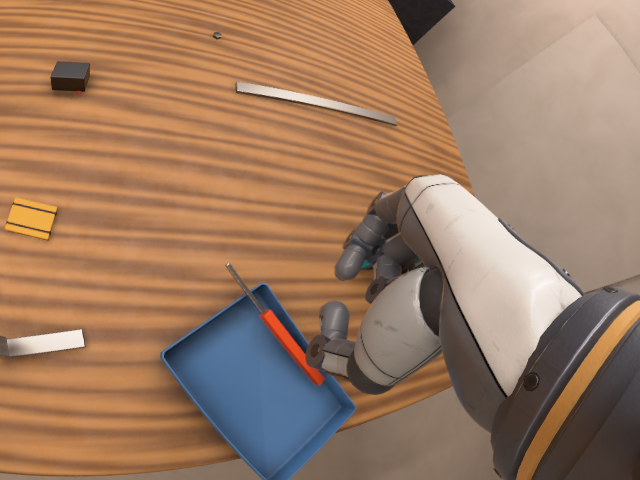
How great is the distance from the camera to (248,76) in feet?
2.566

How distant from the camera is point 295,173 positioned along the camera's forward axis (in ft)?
2.467

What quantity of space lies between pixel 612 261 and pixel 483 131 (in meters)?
1.485

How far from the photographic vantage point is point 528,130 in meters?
2.123

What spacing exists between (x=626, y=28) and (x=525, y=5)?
3.113ft

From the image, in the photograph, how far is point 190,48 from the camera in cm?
71.5

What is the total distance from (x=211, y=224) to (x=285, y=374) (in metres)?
0.312

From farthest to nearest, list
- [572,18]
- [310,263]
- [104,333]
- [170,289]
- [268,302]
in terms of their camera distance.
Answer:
[572,18], [310,263], [268,302], [170,289], [104,333]

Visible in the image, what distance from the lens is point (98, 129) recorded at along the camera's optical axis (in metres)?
0.533

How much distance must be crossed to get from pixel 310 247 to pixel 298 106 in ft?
1.294

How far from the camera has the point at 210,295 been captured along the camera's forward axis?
55.9 cm

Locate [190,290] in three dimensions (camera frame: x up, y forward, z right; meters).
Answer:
(-0.087, 0.543, -0.224)

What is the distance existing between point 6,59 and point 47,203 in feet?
1.385

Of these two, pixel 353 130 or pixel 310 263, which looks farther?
pixel 353 130

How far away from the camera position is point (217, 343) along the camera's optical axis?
0.534m

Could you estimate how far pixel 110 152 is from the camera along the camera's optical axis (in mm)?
536

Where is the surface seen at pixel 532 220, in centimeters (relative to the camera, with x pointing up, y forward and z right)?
(14.5, 212.7, 157.9)

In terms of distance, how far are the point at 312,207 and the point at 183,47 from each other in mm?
537

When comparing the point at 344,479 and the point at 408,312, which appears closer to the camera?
the point at 408,312

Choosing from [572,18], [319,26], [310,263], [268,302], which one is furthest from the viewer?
[572,18]

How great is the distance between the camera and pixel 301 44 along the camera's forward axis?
3.116 ft

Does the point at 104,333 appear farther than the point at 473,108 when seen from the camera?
No

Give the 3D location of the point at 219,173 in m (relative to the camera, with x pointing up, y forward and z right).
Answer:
(0.135, 0.649, -0.205)
